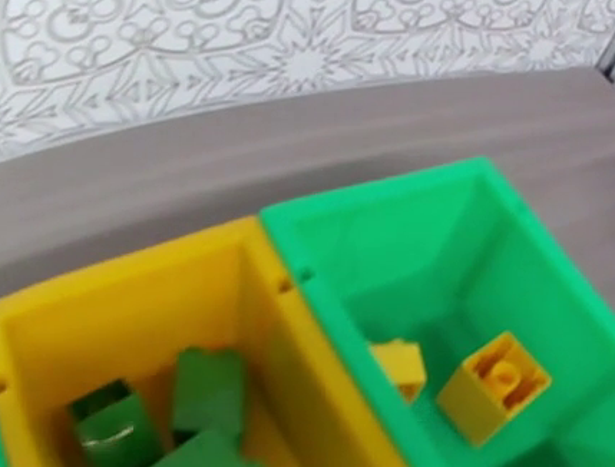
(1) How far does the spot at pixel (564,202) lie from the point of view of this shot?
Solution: That's 0.394 metres.
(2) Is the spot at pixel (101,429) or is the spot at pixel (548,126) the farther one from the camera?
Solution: It would be the spot at pixel (548,126).
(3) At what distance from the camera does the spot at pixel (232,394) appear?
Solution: I'd estimate 0.252 metres.
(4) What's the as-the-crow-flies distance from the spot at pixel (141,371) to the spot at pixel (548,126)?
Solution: My estimate is 0.360 metres.
